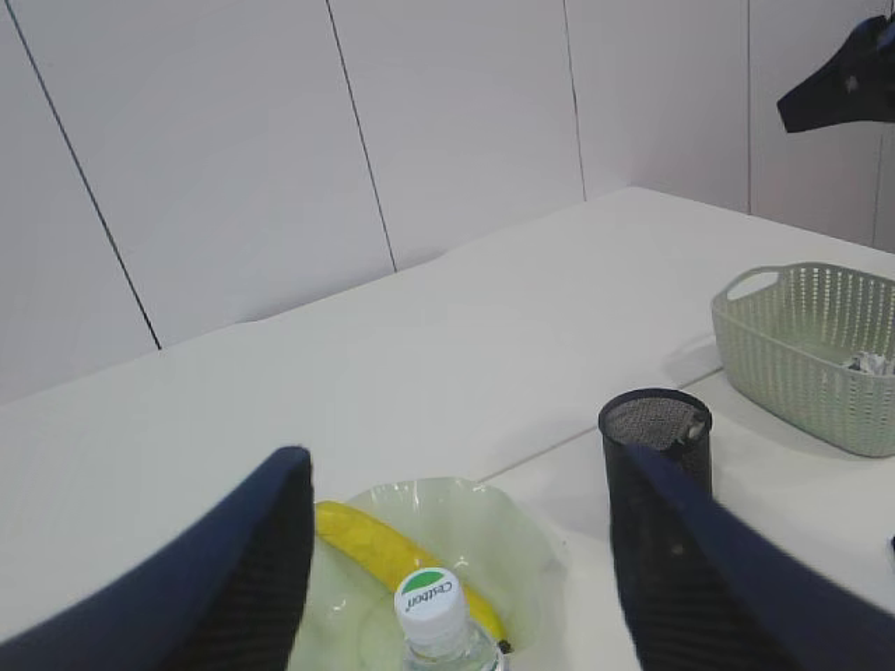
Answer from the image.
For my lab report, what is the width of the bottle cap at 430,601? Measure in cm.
Something like 3.1 centimetres.

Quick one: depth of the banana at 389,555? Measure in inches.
The depth is 20.8 inches.

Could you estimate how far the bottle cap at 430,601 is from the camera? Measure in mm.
314 millimetres from the camera.

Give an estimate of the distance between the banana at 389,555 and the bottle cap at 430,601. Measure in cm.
Around 22.3 centimetres, point to point.

